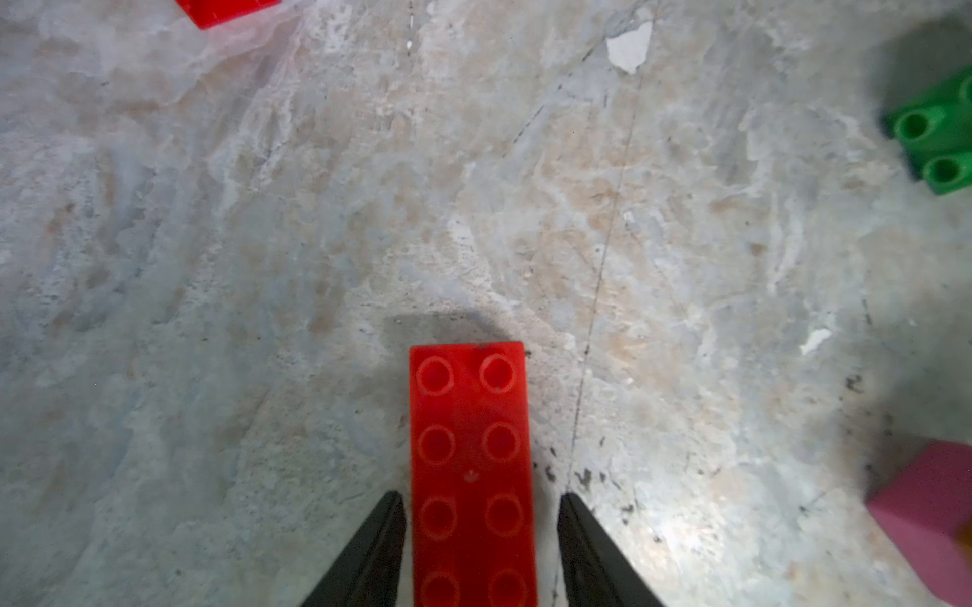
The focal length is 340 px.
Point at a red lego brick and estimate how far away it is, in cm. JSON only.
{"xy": [467, 382], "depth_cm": 8.6}
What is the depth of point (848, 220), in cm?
11.6
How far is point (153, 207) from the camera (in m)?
0.120
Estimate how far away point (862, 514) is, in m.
0.105
